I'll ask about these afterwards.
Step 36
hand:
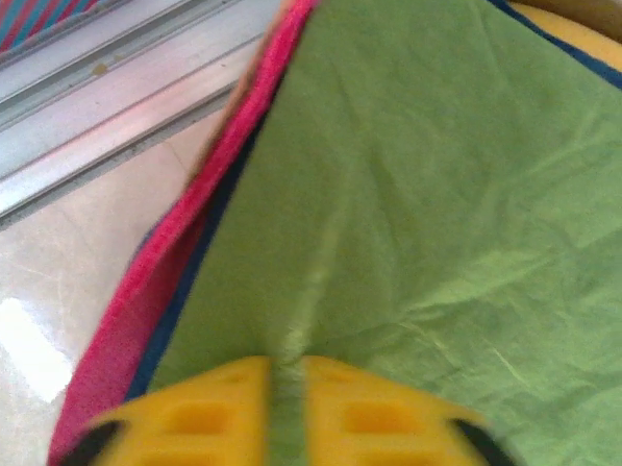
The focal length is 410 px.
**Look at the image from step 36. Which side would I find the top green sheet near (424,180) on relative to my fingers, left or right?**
right

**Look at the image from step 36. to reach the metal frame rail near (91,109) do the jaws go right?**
nope

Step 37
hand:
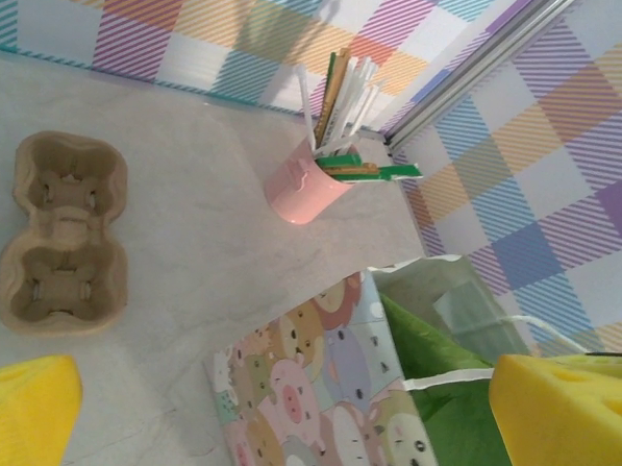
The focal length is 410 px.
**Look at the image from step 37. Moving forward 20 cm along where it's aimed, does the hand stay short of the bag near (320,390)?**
nope

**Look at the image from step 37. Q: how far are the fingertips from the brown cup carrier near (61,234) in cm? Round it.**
36 cm

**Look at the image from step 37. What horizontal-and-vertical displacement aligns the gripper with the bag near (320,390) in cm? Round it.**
right 2 cm, then down 15 cm

